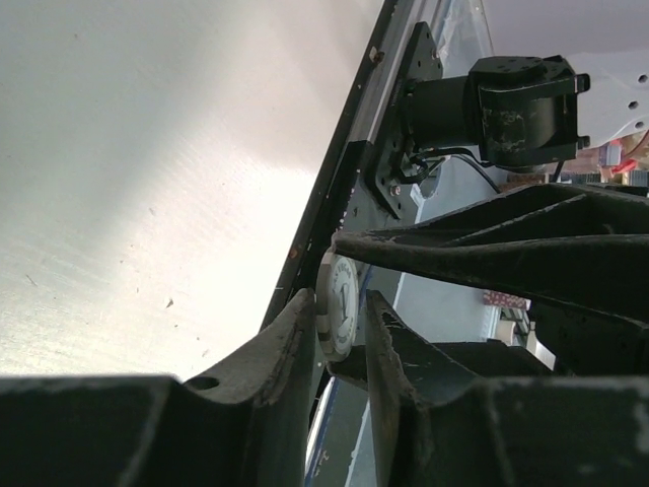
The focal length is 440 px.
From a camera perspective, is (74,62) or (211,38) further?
(211,38)

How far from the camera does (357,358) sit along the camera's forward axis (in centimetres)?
15.0

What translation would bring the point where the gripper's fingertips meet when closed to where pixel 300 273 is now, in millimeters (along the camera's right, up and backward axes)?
(-23, -4, -178)

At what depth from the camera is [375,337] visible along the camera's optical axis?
10.0 cm

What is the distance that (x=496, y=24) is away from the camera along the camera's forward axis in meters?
0.632

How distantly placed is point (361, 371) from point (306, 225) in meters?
0.202

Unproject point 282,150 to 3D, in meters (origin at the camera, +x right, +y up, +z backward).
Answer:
(-0.027, 0.060, -0.284)

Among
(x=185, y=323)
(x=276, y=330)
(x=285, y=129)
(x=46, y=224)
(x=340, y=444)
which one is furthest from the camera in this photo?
(x=340, y=444)

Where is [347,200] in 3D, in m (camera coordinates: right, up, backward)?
(0.018, 0.034, -0.346)

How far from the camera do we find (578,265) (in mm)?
96

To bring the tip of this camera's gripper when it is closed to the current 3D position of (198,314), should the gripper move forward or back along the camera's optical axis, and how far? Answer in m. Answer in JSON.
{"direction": "forward", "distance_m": 0.085}

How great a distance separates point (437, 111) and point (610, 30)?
1.242 feet

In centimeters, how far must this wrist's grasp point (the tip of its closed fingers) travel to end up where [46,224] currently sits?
11.8

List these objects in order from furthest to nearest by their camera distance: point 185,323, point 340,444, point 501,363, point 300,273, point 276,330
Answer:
point 340,444 > point 300,273 > point 185,323 > point 501,363 > point 276,330

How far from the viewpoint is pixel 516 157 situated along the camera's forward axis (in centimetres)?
34.4

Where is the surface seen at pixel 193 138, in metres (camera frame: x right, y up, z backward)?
(-0.067, 0.054, -0.226)

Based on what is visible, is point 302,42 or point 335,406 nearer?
point 302,42

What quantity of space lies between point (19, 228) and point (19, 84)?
5.2 cm

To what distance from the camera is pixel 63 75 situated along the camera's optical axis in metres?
0.174

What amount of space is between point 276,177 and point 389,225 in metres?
0.159

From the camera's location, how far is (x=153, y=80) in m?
0.206

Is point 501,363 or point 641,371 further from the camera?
point 501,363

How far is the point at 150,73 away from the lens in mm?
204

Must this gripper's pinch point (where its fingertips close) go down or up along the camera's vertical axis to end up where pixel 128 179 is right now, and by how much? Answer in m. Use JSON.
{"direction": "up", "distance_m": 0.047}

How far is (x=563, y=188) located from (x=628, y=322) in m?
0.060

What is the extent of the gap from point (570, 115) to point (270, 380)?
340mm

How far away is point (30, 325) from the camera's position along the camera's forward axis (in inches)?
6.68
